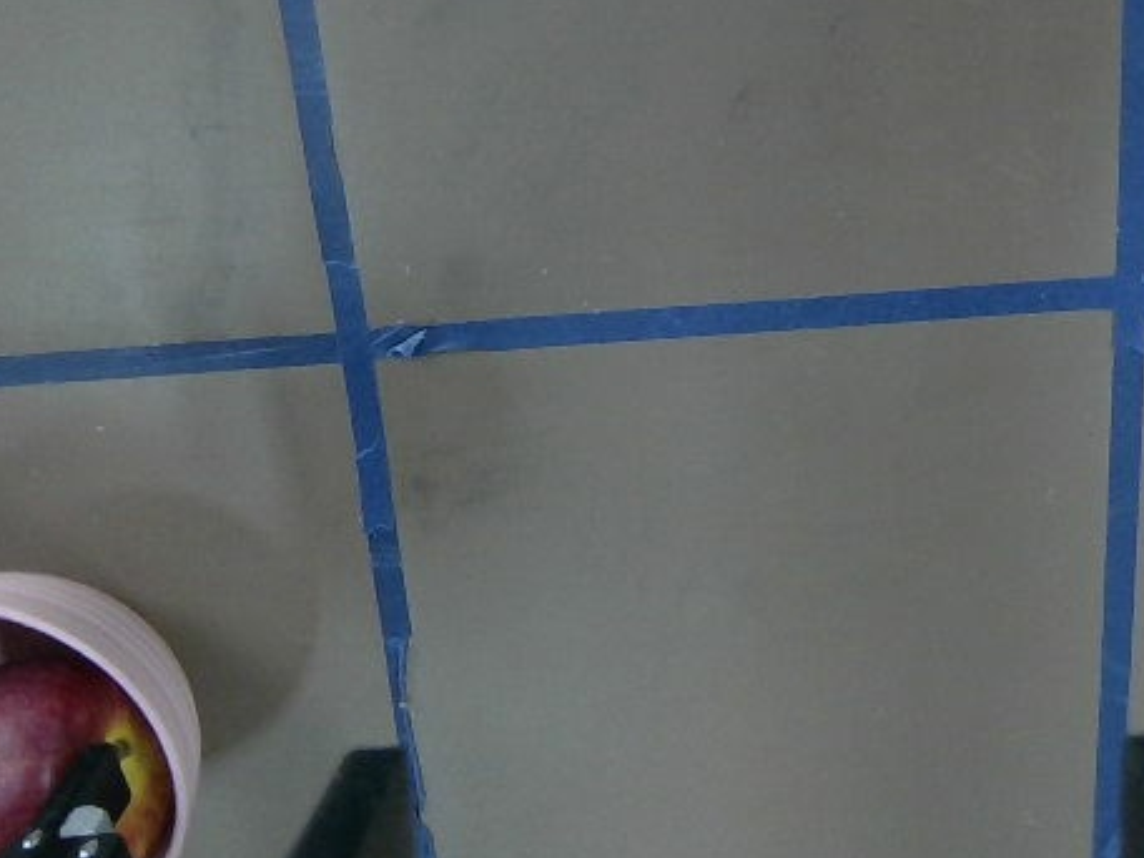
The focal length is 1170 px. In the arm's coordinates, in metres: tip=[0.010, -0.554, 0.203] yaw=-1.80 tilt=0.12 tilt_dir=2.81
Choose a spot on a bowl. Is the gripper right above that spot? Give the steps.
Bowl: pixel (68, 620)
Where the gripper would land: (723, 397)
Error right in the image ~ -0.187 m
Error up in the image ~ -0.051 m
Image right, in the arm's axes = (cos(yaw), sin(yaw)) = (cos(-1.80), sin(-1.80)) = (-0.227, -0.974)
Image up, in the arm's axes = (-sin(yaw), cos(yaw)) = (0.974, -0.227)
Move = error right * image right + error up * image up = -0.187 * (-0.227, -0.974) + (-0.051) * (0.974, -0.227) = (-0.007, 0.194) m
Goal = tip + move = (0.010, -0.554) + (-0.007, 0.194) = (0.003, -0.360) m
Length of the move = sqrt((-0.007)**2 + 0.194**2) = 0.194 m
Lined up (within 0.02 m)? 0.194 >= 0.02, so no
